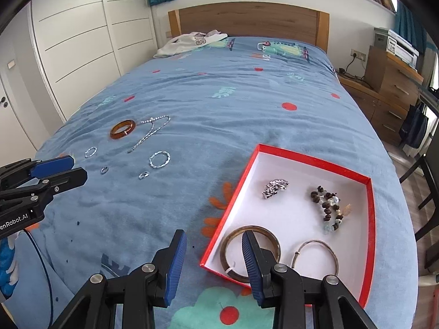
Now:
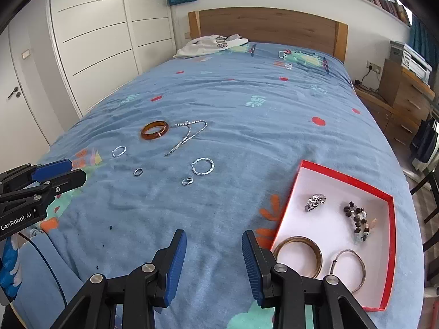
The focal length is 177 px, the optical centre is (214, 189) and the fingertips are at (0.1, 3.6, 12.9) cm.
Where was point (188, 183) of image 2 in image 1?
[144, 177]
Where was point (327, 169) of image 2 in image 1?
[289, 152]
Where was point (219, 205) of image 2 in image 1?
[169, 195]
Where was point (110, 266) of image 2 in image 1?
[76, 259]
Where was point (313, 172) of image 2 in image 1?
[272, 156]
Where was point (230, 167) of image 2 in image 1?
[185, 157]
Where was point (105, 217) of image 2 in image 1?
[74, 214]
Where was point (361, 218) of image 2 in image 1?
[332, 204]
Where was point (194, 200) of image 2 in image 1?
[148, 192]
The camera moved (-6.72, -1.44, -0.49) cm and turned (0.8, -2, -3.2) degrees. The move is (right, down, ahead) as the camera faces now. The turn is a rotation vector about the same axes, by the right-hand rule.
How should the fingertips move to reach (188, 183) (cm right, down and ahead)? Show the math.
Match in image 1: (144, 177)
Lens distortion: too large to triangulate
Estimated depth ≈ 30.6 cm
Right of the camera = (x - centre x) × depth / focal length = (188 - 214) × 30.6 / 177 = -4.5 cm
Down from the camera = (y - centre y) × depth / focal length = (183 - 189) × 30.6 / 177 = -1.0 cm
Offset = (right, down, depth) - fingertips = (-4.5, -1.0, 30.6) - (0.1, 3.6, 12.9) = (-4.6, -4.6, 17.7) cm
Between the fingers? no
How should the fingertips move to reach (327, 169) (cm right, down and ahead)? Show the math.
Match in image 1: (289, 152)
Lens distortion: too large to triangulate
Estimated depth ≈ 25.7 cm
Right of the camera ≈ 19.5 cm
Down from the camera ≈ -3.4 cm
Offset = (right, down, depth) - fingertips = (19.5, -3.4, 25.7) - (0.1, 3.6, 12.9) = (19.4, -7.0, 12.8) cm
Between the fingers? no
